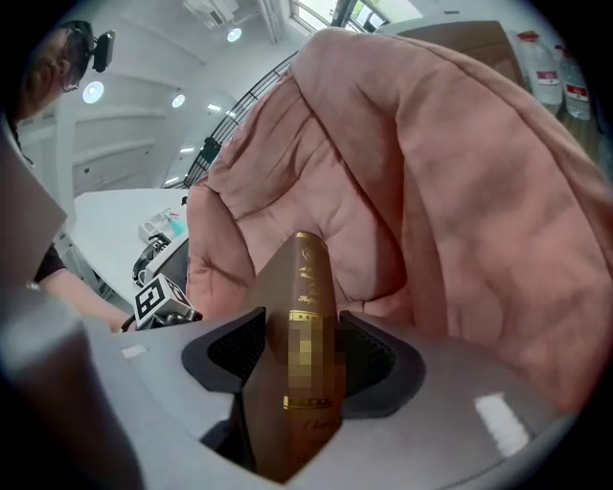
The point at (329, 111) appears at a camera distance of 19 cm.
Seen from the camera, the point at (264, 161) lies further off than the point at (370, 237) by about 8 cm.
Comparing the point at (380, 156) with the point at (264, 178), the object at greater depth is the point at (264, 178).
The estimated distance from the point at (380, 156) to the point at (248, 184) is 30 cm.
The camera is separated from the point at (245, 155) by 30 cm.
